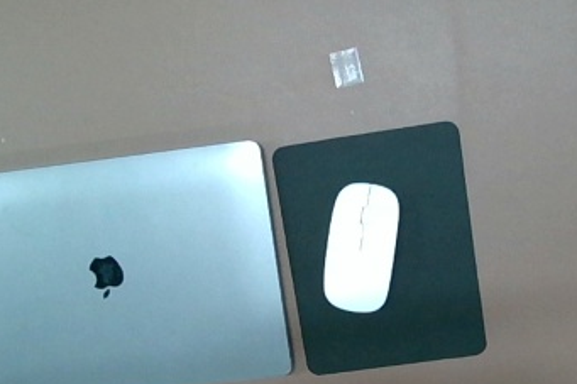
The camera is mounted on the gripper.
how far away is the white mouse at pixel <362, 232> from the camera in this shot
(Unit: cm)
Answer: 56.6 centimetres from the camera.
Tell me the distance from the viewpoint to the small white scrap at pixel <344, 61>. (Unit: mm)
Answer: Somewhere near 555 millimetres.
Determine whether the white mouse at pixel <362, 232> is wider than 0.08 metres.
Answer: no
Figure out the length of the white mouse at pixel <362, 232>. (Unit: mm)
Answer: It comes to about 113 millimetres.
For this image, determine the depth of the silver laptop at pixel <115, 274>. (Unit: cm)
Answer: Close to 58.8 centimetres.
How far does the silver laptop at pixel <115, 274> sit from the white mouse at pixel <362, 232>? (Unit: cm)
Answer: I'd say 22.6 centimetres.
